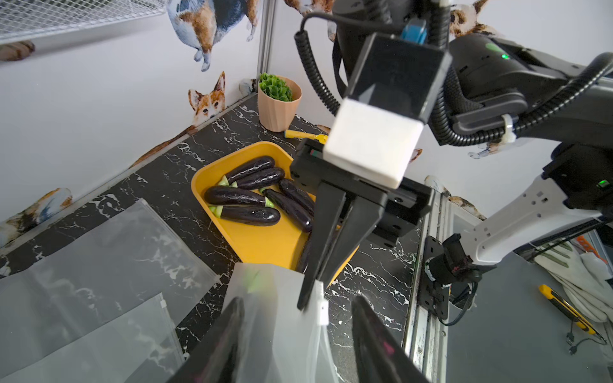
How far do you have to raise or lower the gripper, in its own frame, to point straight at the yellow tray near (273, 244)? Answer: 24.0 cm down
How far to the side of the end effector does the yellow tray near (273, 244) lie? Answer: 5.9 cm to the left
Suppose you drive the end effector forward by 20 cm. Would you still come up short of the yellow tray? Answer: yes
